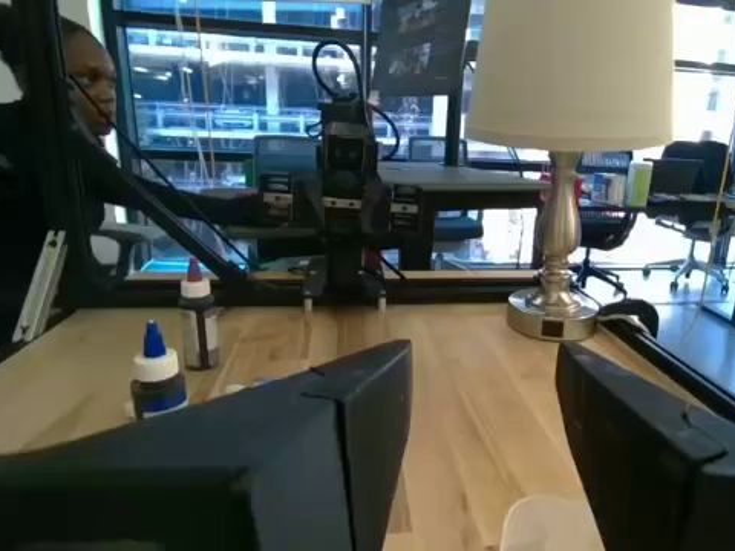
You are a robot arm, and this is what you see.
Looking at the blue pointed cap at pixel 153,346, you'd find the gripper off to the right in this shot.
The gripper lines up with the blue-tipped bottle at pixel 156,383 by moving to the left.
